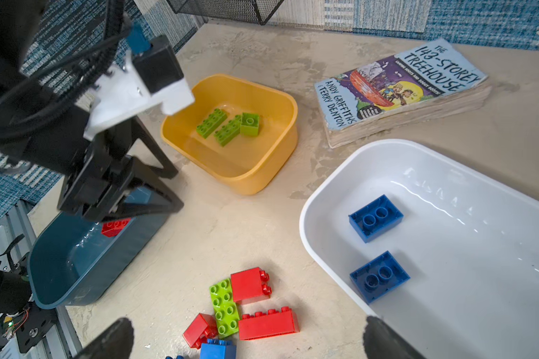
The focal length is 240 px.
- What forward advance puts the fingertips level with the white bin at pixel x=316, y=196? Roughly is fine.
- 19 centimeters
- how much further forward from fingertips to the yellow bin at pixel x=292, y=111
Roughly is fine.
- 32 centimeters
- Check the wrist cam and decide if the hand goes up or down to aim at the yellow bin at pixel x=292, y=111.
- up
- left or right for the yellow bin at pixel x=292, y=111
- right
- Right or left: which way to slide the gripper toward the white bin at pixel x=316, y=196?
- right
